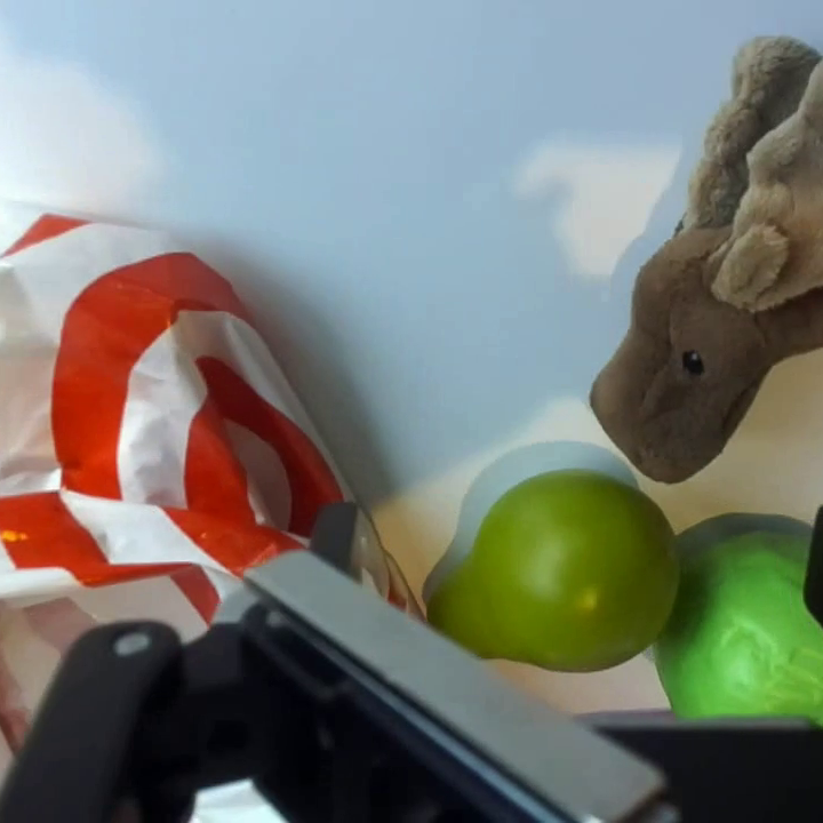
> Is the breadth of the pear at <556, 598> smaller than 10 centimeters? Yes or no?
Yes
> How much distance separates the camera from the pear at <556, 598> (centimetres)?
24.1 centimeters
